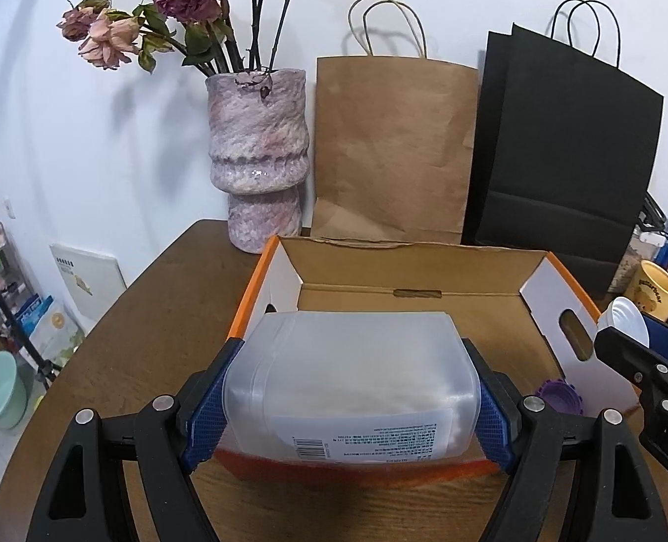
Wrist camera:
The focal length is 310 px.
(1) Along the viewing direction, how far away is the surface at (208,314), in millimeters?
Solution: 308 mm.
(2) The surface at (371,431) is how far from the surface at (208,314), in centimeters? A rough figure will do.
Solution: 27 cm.
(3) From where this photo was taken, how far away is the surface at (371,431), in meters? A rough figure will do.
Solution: 0.08 m.
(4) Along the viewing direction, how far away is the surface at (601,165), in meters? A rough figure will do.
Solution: 0.24 m.
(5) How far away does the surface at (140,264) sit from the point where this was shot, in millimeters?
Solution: 633 mm.
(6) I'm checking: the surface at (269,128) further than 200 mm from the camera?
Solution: Yes.
